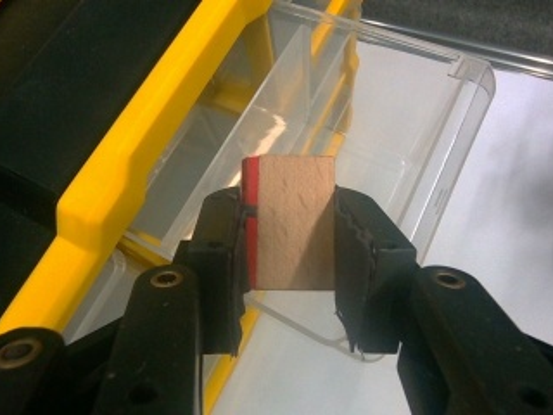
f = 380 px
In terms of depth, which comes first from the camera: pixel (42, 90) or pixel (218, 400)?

pixel (42, 90)

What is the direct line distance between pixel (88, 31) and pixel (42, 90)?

about 0.029 m

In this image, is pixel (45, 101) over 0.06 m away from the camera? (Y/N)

Y

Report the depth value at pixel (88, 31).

about 0.137 m

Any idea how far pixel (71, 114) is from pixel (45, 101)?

about 0.013 m

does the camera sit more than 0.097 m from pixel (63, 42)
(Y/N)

Y

